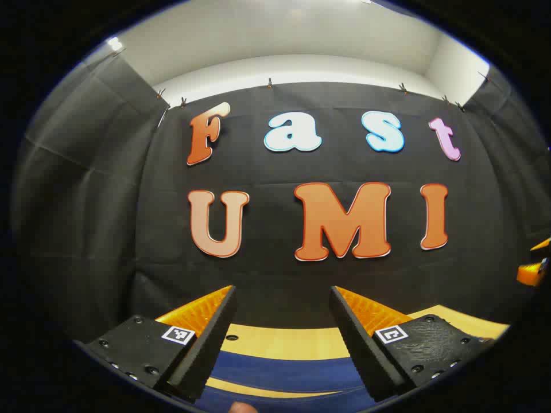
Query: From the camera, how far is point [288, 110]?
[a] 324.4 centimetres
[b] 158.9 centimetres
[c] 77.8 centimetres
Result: c
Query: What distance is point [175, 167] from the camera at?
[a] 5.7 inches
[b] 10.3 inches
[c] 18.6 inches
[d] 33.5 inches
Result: d
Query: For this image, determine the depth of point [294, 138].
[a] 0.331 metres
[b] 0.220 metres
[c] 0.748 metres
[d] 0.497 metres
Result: c
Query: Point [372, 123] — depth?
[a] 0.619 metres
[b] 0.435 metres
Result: a
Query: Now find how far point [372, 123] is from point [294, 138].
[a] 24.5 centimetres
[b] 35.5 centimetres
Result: b
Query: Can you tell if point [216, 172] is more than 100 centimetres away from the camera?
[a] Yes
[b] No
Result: b
